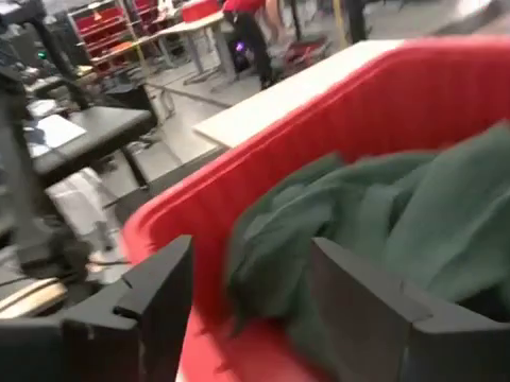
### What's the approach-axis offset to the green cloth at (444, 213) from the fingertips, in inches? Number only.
6.7

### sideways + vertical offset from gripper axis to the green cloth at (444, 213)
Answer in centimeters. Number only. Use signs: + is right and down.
(+18.0, +6.3)

